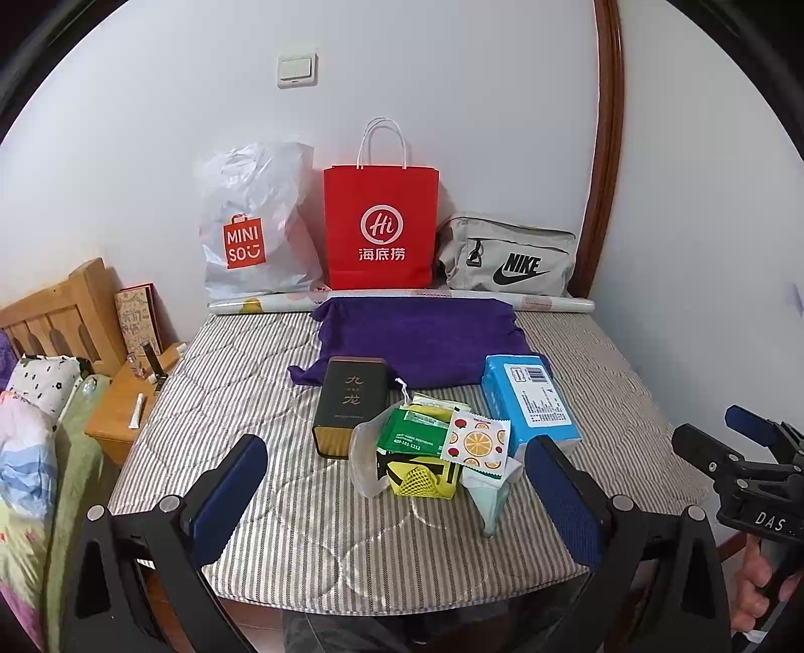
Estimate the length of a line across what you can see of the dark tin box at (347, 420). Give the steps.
Actual span ≈ 13.3 cm
Edges: (338, 459), (364, 357)
Span in the image = √((364 − 338)² + (459 − 357)²) = 105 px
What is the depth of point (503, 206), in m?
0.700
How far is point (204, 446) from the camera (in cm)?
33.7
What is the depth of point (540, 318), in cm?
64.2
